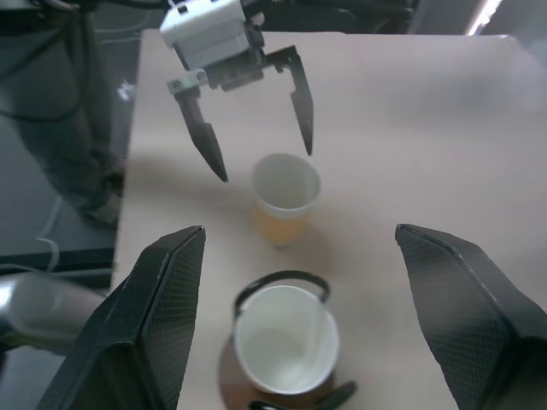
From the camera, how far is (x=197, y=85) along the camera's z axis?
24.8 centimetres

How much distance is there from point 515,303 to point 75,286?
48.8 centimetres

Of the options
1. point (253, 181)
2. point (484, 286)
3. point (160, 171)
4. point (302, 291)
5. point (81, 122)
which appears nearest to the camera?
point (484, 286)

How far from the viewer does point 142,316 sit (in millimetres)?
61

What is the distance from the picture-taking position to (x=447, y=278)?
7.6cm

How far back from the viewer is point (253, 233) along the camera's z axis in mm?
390

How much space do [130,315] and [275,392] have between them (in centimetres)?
22.7

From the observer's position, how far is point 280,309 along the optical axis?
0.289m

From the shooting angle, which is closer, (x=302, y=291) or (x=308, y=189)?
(x=302, y=291)

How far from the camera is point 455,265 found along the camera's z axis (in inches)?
2.88

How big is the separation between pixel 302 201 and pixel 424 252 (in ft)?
0.877

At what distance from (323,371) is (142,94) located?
468 mm

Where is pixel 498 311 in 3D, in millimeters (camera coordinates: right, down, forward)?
(42, 20, 61)

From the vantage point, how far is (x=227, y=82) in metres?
0.247

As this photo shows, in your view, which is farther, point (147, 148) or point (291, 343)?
point (147, 148)

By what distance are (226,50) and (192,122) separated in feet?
0.236

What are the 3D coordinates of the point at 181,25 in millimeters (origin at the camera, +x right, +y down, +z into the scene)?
(-49, -100, 188)

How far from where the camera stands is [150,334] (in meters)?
0.061

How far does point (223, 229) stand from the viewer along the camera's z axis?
1.281 feet

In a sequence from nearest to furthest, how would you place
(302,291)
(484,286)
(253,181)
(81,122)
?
(484,286), (302,291), (253,181), (81,122)

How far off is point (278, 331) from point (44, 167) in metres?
0.896

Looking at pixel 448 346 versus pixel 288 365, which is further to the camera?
pixel 288 365

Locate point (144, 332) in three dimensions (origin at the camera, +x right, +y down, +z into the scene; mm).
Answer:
(-22, 23, 59)
